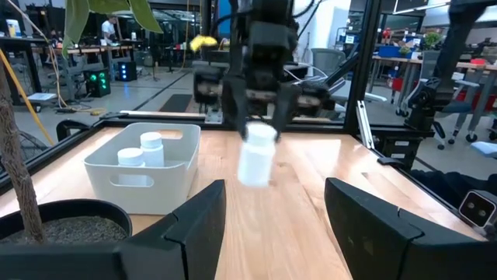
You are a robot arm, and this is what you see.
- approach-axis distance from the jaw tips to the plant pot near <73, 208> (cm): 11
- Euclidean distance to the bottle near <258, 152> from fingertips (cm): 17
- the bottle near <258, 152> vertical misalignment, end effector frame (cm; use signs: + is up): -5
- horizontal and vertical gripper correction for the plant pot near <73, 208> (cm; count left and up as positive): (19, -9)
